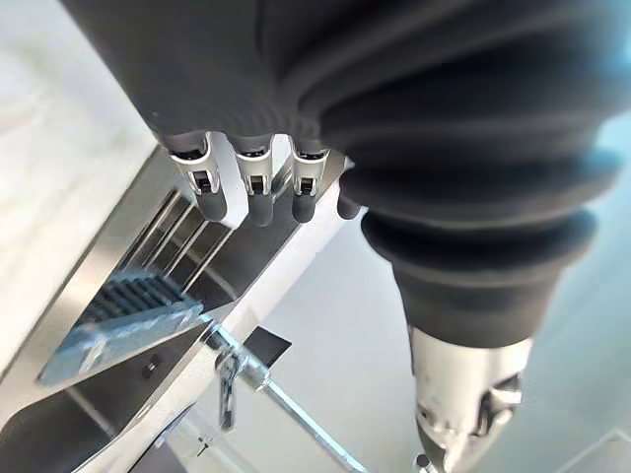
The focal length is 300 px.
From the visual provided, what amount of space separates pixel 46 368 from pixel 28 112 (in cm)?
16.1

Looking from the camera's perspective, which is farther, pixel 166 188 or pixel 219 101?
pixel 166 188

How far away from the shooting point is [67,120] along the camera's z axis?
0.361ft

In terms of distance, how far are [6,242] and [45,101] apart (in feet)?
0.21

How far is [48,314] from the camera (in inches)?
6.40

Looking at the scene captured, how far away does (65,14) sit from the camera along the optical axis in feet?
0.29

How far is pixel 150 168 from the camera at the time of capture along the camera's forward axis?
16.0 cm

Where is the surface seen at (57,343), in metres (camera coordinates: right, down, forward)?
(-0.162, 0.059, 0.181)

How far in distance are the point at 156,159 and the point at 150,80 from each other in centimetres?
10.2

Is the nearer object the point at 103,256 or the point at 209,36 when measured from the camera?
the point at 209,36

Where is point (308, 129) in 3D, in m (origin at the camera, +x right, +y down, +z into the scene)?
(-0.004, -0.029, 0.075)

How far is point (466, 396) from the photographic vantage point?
0.10 m

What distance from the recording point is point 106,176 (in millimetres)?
142

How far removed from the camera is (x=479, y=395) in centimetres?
9.4

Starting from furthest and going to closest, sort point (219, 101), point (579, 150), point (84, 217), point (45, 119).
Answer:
point (84, 217) → point (45, 119) → point (219, 101) → point (579, 150)

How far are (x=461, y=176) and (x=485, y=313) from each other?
3.6cm

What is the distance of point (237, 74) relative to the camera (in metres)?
0.07

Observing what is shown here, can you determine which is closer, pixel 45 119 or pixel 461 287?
pixel 461 287

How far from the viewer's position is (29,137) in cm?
10.3

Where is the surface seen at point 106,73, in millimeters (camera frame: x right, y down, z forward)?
(-80, -64, 110)

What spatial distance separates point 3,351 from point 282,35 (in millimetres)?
211

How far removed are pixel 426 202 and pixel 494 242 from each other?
1.5 centimetres

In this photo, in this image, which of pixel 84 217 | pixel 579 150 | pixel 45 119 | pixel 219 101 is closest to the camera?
pixel 579 150
